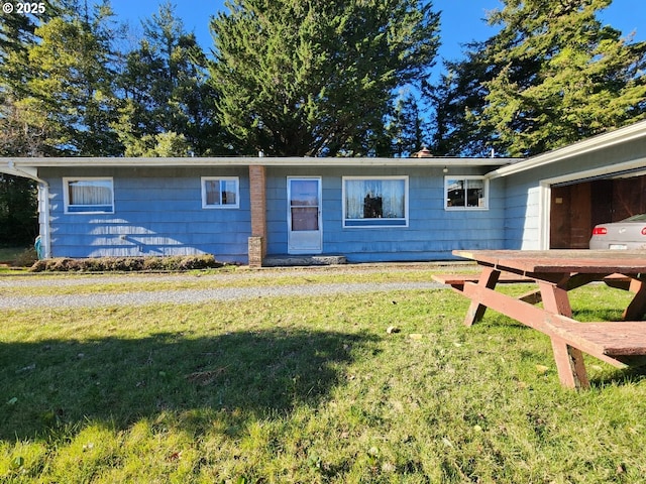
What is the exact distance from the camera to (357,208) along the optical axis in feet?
31.1

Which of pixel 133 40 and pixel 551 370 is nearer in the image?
pixel 551 370

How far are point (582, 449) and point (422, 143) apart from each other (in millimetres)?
21309

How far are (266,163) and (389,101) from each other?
12.2 m

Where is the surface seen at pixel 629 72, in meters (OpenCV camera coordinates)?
(14.90, -8.27, 15.67)

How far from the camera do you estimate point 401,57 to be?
1655 cm

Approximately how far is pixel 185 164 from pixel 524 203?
9.26 metres

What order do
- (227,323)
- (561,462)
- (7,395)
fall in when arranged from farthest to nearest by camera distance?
(227,323)
(7,395)
(561,462)

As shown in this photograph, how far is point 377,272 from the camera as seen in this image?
7305mm

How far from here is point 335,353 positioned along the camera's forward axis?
9.12 ft

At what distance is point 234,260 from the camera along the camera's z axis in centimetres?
906

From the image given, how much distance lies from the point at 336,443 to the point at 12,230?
22.1 m

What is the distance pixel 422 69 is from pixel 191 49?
13.7m

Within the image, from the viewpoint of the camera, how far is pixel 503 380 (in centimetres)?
228

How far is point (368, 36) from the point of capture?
15883 millimetres

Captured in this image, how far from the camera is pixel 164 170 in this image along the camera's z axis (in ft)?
29.0

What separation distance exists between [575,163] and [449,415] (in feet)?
26.2

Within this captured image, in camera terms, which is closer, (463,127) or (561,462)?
(561,462)

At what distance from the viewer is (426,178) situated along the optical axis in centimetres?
948

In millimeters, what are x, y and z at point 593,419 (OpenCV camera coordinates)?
(1524, 1006, 1818)

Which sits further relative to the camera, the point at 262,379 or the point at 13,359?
the point at 13,359

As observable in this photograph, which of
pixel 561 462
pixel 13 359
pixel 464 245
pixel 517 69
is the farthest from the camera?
pixel 517 69

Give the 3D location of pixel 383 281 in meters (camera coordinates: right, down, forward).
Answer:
(1.15, 0.76, 6.16)
